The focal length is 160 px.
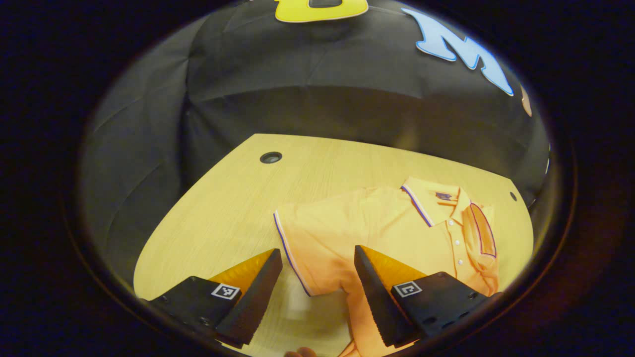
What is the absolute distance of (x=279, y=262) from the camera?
133 mm

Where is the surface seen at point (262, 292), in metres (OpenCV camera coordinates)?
(-0.039, 0.091, 0.078)

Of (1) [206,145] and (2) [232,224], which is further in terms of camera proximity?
(1) [206,145]

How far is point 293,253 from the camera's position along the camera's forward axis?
0.534 feet

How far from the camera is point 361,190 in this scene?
0.244 meters

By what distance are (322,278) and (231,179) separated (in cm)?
25.0

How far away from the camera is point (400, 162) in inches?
12.80

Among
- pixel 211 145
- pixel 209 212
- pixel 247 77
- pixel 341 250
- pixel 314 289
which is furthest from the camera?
pixel 211 145

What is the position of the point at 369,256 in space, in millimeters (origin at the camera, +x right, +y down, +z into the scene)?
(47, 78, 121)

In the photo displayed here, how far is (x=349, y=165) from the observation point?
0.308 m

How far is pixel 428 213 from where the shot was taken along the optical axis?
0.201 metres

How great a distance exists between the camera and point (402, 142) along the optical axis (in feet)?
1.195

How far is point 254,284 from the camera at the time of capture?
0.257 feet

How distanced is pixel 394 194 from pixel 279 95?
15.43 inches

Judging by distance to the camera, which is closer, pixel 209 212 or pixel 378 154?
pixel 209 212

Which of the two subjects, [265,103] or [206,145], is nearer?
[265,103]

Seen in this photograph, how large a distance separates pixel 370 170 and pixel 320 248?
0.646ft

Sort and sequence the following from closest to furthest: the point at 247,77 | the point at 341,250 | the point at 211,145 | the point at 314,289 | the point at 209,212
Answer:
the point at 314,289, the point at 341,250, the point at 209,212, the point at 247,77, the point at 211,145

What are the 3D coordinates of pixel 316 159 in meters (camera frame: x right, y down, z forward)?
(-0.001, -0.047, 0.322)

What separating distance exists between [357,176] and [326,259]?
0.574 ft

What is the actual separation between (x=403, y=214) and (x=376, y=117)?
274 millimetres

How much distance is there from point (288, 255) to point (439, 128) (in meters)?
0.466

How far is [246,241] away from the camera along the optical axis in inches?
7.01
